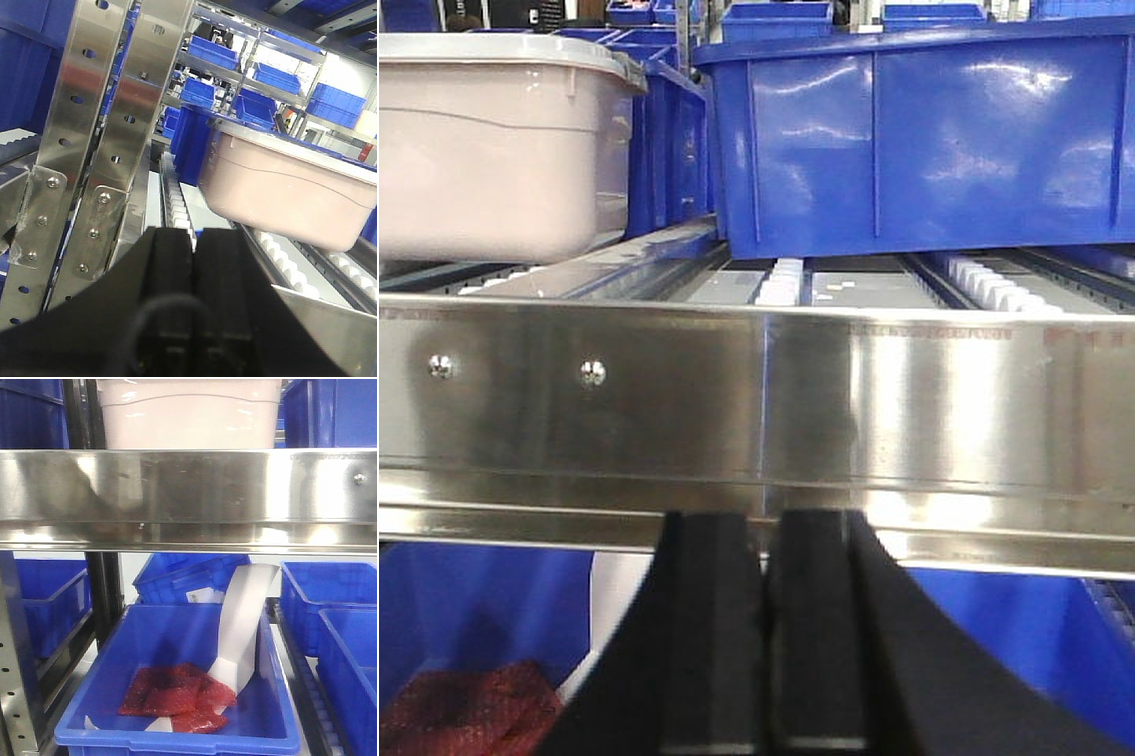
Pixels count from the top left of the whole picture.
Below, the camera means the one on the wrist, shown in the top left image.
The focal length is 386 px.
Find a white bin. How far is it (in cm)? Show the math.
Position in the image: (290, 192)
Opposite edges: (204, 160), (368, 218)
Size in pixels = sqrt((368 - 204)^2 + (218 - 160)^2) = 174 px
Actual size: about 30.3 cm
Depth = focal length * actual size / size in pixels = 386 * 30.3 / 174 = 67.2 cm
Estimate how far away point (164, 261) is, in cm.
9.6
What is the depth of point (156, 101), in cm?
41.6
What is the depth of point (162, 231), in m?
0.111
